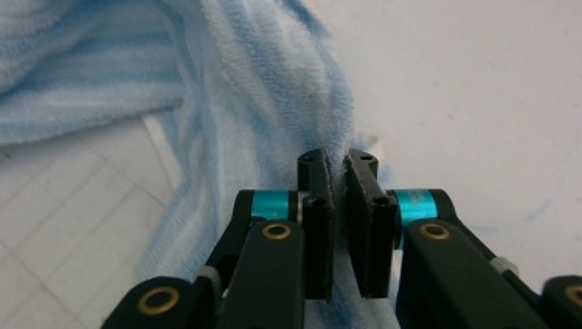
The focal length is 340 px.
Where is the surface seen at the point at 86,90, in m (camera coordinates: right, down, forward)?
(-0.082, -0.029, 0.136)

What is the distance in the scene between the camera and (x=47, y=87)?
13.6 cm

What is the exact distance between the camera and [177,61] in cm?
14.1

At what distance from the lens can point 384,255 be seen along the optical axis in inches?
3.09

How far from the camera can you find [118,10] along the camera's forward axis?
146 millimetres

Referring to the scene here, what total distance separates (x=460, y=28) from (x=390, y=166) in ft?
0.288

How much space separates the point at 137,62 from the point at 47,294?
0.094 meters

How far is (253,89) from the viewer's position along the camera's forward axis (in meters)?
0.114

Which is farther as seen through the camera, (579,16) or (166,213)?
(579,16)

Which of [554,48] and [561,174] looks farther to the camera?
[554,48]

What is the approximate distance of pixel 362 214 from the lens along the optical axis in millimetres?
81

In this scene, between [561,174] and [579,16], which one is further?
[579,16]

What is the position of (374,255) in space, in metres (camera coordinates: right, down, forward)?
(0.020, 0.021, 0.079)

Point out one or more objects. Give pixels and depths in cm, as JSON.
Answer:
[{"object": "blue cloth", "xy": [227, 79], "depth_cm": 12.2}]

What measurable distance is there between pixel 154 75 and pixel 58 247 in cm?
7.6

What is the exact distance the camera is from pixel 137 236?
125mm

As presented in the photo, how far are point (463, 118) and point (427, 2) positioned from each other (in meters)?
0.072

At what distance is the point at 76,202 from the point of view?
0.443 feet
